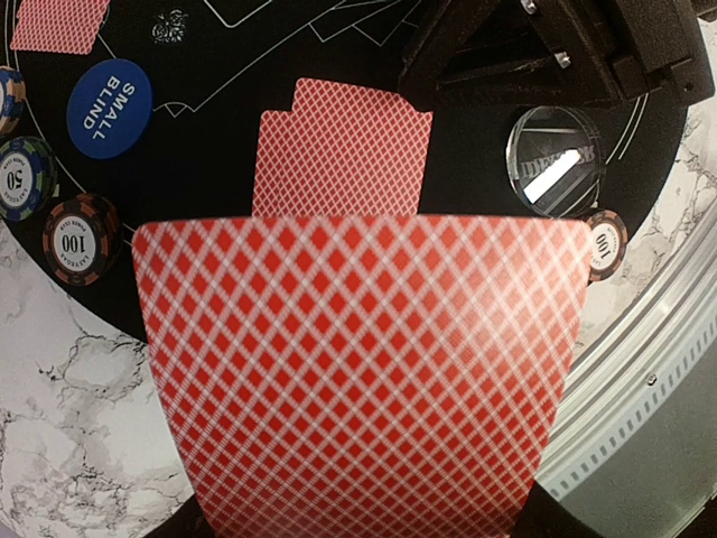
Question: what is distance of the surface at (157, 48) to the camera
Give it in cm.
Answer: about 13.5 centimetres

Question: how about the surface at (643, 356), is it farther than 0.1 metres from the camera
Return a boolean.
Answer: true

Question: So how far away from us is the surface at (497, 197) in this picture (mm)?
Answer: about 177 millimetres

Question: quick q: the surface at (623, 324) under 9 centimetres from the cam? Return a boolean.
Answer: false

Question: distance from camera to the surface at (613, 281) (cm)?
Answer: about 20.4 centimetres

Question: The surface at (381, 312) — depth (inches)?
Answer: about 1.8 inches

